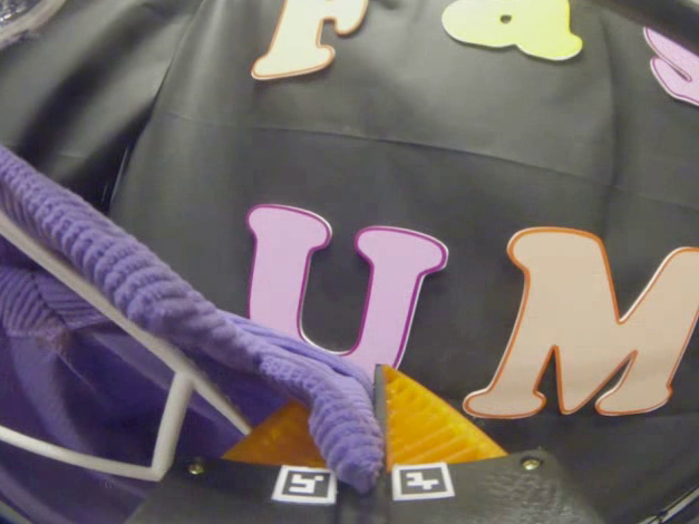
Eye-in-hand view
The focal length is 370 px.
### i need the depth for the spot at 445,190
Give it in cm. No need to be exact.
The spot at 445,190 sits about 43 cm away.

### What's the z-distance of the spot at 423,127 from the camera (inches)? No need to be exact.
It's about 17 in away.

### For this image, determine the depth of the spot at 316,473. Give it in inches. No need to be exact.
Roughly 3 in.

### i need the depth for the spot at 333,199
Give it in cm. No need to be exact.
Roughly 48 cm from the viewpoint.

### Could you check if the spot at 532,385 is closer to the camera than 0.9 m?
Yes.

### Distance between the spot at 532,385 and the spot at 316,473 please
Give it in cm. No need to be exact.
Estimated: 41 cm.

